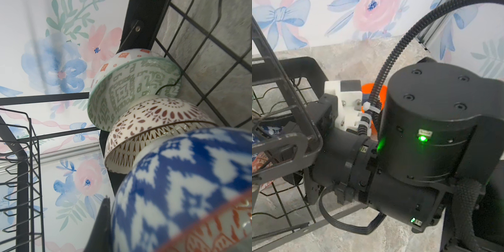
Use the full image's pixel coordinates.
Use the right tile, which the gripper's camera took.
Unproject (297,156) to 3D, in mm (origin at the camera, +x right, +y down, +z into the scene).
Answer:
(-55, 20, 165)

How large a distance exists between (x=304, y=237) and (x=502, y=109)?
0.304m

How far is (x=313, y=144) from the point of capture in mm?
177

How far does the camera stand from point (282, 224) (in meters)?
0.349

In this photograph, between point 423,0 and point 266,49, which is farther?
point 423,0

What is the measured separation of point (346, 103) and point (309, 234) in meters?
0.205

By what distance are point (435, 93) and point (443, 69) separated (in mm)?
27

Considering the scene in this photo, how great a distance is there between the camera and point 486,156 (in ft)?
0.579

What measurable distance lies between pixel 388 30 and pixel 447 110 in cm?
67.6

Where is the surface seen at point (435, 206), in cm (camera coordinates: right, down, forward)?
(3.9, 5.7, 20.6)

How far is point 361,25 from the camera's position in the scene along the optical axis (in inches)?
27.80

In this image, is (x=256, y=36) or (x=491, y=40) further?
(x=491, y=40)

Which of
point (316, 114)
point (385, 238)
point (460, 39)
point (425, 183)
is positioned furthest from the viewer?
point (460, 39)

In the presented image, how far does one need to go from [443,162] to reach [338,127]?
118 millimetres

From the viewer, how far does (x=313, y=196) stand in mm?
256

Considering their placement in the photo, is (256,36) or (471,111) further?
(256,36)

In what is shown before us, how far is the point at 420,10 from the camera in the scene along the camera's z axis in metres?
0.819

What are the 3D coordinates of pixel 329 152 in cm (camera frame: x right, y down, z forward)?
(-4.4, 2.3, 22.7)

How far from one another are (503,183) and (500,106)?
0.249 ft

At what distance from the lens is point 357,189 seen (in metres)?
0.223

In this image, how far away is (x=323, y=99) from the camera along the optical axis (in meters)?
0.246

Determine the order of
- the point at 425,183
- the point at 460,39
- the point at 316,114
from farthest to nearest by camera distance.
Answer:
1. the point at 460,39
2. the point at 316,114
3. the point at 425,183

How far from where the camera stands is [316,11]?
57.6cm
